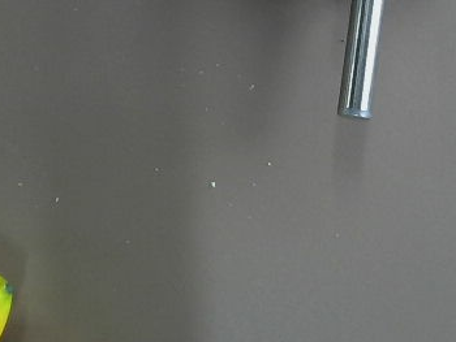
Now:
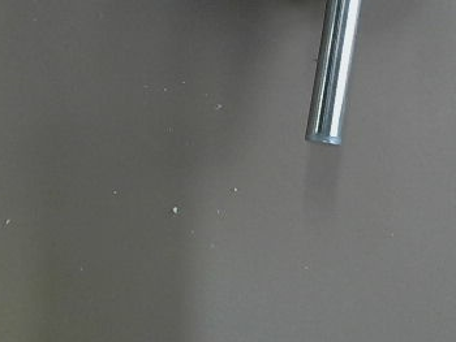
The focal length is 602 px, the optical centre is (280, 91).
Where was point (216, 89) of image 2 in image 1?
[249, 70]
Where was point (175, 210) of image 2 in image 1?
[213, 184]
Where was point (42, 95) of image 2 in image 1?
[85, 80]
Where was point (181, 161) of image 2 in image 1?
[218, 139]
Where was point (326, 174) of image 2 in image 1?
[354, 148]
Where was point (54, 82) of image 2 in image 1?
[95, 68]
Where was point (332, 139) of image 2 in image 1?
[363, 113]
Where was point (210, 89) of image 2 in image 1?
[243, 70]
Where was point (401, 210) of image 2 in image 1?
[425, 179]
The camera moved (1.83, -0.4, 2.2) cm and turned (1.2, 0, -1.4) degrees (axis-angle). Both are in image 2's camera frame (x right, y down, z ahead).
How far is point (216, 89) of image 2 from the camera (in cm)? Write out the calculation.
Same point in image 1: (249, 70)
Lens distortion: small
Without the rotation = (249, 70) rotated by (-1.2, 0, 1.4) degrees = (249, 82)
Shift in x = 249 - 216 = 33 px
Pixels from centre = 249 - 280 = -31 px
Depth = (focal length · move right - pixels from centre · move ahead) / shift = (602 · 1.83 - (-31) · 2.2) / 33 = (1101.66 - (-68.2)) / 33 = 1169.86 / 33 = 35.5 cm
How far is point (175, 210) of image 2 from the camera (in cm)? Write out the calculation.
Same point in image 1: (213, 184)
Lens distortion: small
Without the rotation = (213, 184) rotated by (-1.2, 0, 1.4) degrees = (210, 195)
Shift in x = 210 - 175 = 35 px
Pixels from centre = 210 - 280 = -70 px
Depth = (focal length · move right - pixels from centre · move ahead) / shift = (602 · 1.83 - (-70) · 2.2) / 35 = (1101.66 - (-154)) / 35 = 1255.66 / 35 = 35.9 cm
